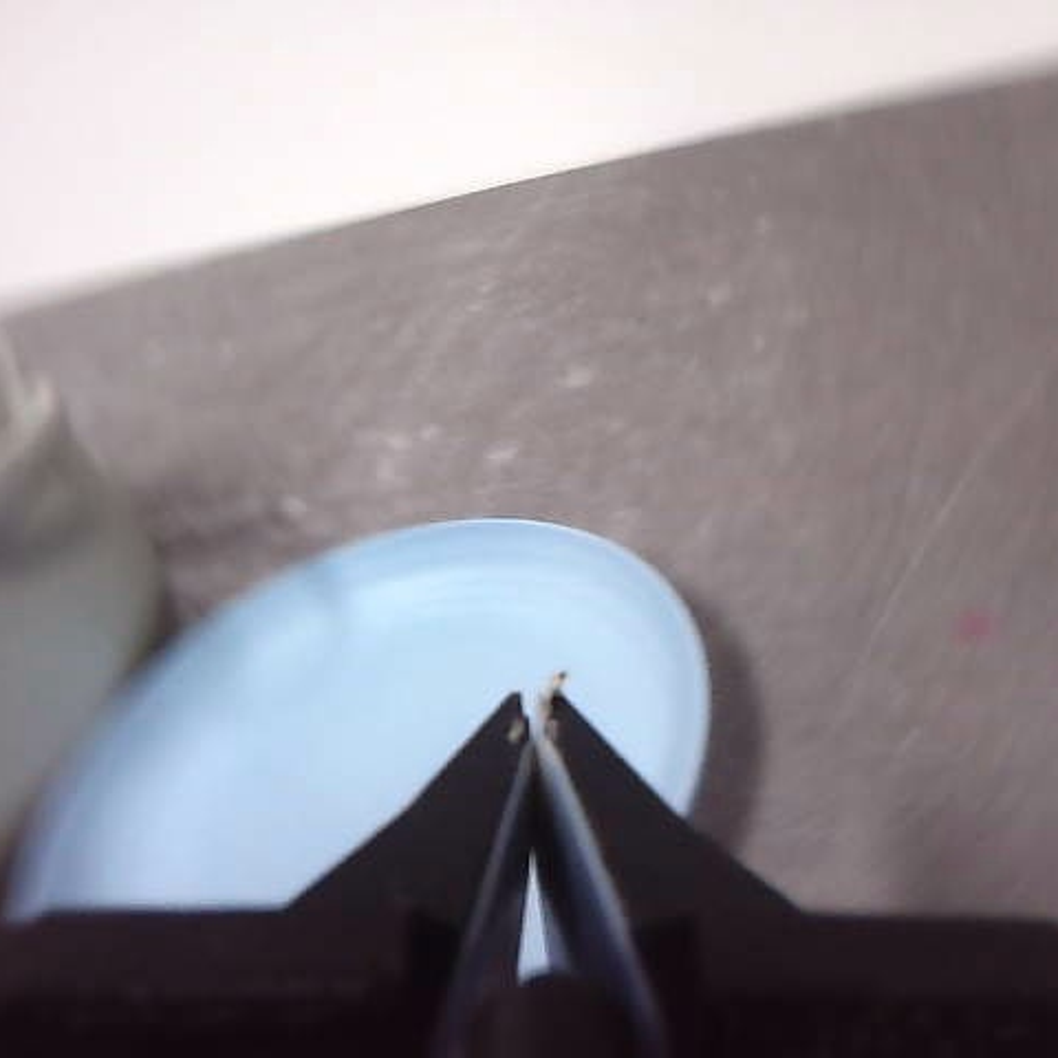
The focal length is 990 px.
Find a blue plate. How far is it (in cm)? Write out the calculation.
Location: (305, 710)
Opposite edges: (56, 783), (698, 634)
Span in the image = √((698 - 56)² + (783 - 634)²) = 659 px
True span ≈ 20.3 cm
Distance = focal length · true span / span in the image = 990 · 20.3 / 659 = 30.5 cm
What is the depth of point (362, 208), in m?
0.823
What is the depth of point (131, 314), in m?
0.801
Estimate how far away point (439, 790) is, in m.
0.100
